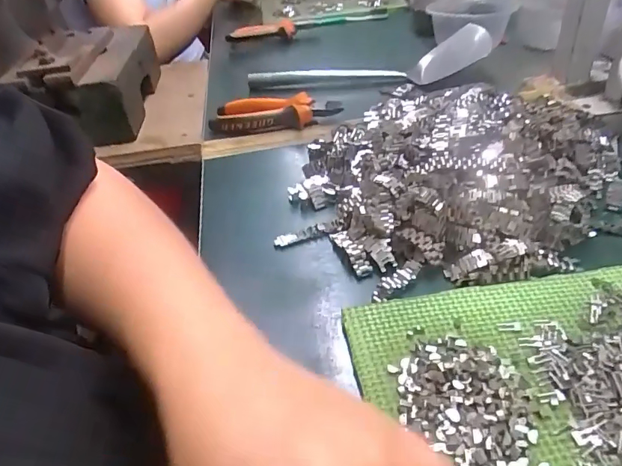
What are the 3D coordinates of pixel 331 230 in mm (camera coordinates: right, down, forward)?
(17, -3, 386)

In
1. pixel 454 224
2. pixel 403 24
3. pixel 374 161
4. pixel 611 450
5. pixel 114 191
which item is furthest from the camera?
pixel 403 24

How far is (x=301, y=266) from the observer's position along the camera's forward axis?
14.29 inches

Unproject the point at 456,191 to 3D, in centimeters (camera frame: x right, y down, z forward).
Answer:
(11.2, -3.2, 36.6)

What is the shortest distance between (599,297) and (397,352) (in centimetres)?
13.4

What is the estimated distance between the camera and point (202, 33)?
3.976 ft

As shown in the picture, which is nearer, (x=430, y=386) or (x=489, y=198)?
(x=430, y=386)

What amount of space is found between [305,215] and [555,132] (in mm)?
235

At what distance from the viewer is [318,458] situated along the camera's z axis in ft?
0.486

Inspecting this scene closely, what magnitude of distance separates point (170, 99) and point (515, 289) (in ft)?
1.877

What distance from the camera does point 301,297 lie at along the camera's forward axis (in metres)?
0.336

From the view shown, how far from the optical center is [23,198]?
0.236m

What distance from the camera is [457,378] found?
0.256m

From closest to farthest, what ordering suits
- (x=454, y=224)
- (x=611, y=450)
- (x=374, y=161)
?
(x=611, y=450), (x=454, y=224), (x=374, y=161)

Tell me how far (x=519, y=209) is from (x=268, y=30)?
2.045ft

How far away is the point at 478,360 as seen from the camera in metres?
0.265

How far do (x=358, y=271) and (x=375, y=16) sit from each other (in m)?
0.705

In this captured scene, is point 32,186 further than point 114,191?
No

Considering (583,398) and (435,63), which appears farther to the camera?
(435,63)

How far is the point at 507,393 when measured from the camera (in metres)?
0.253

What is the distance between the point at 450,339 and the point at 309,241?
0.140m

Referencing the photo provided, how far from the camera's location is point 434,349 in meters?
0.276

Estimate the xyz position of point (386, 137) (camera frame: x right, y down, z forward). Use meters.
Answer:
(0.069, -0.088, 0.431)
